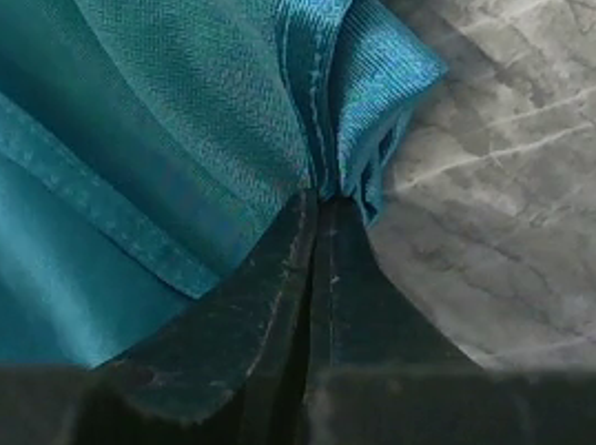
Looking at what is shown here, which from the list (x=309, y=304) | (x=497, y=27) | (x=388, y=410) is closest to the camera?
(x=388, y=410)

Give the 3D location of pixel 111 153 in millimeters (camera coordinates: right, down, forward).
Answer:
(-34, -13, 160)

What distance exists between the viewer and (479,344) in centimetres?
15.3

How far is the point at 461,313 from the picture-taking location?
0.495 feet

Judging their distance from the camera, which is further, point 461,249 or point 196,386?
point 461,249

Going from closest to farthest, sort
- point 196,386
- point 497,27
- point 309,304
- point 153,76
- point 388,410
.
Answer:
point 388,410 < point 196,386 < point 309,304 < point 497,27 < point 153,76

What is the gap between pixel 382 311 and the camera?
95 mm

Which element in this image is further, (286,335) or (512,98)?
(512,98)

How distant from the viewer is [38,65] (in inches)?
6.30

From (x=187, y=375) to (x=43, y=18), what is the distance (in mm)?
100

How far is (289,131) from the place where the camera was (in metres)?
0.133

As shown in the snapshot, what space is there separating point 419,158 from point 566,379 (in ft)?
0.348

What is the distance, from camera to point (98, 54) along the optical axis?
153 millimetres

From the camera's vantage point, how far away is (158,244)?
0.159m

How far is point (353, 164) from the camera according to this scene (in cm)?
12.9

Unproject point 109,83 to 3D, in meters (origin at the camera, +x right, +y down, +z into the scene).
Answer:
(-0.033, -0.025, 0.154)

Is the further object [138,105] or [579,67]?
[138,105]

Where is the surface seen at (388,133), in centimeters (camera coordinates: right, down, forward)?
(1.4, -1.4, 13.2)

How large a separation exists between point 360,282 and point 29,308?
86 millimetres

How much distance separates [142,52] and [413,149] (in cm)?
4.6

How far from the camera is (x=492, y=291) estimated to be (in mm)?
145
